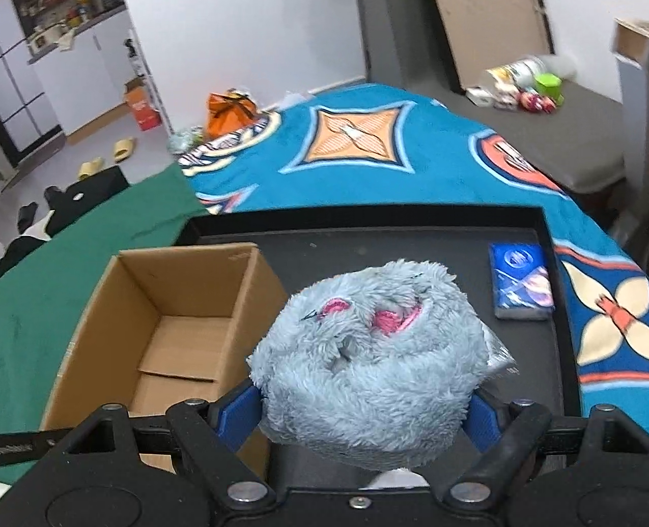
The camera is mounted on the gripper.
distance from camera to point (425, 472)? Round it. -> 0.24m, roughly.
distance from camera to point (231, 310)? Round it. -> 0.36m, roughly.
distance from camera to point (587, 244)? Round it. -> 0.34m, roughly.
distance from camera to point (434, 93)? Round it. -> 0.71m, roughly.
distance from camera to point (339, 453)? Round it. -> 0.11m, roughly.
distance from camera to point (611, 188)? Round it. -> 0.46m, roughly.
